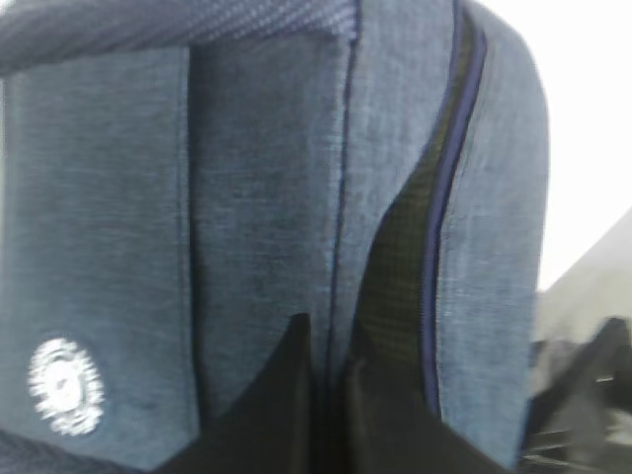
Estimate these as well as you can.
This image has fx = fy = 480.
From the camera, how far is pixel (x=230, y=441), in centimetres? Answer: about 6.9 centimetres
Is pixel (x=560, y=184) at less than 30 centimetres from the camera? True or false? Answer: false
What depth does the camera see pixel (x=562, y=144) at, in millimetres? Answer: about 509 millimetres
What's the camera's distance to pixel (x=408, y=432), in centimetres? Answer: about 7.1 centimetres
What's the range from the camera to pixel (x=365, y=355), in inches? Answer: about 3.8 inches
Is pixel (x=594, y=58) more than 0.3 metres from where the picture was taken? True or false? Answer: true
